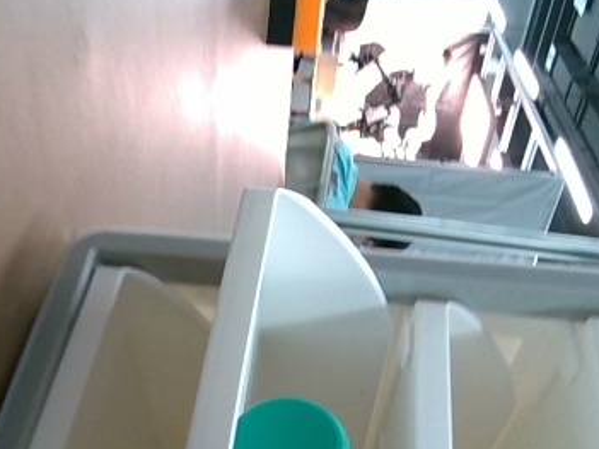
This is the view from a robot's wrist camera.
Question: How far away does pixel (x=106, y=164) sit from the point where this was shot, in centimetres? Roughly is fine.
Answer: Approx. 32 centimetres.

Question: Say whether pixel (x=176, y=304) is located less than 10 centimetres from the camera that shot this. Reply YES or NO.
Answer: NO.

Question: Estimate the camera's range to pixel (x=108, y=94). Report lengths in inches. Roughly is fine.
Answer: Approx. 12 inches.

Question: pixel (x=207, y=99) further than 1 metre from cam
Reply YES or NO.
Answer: NO.

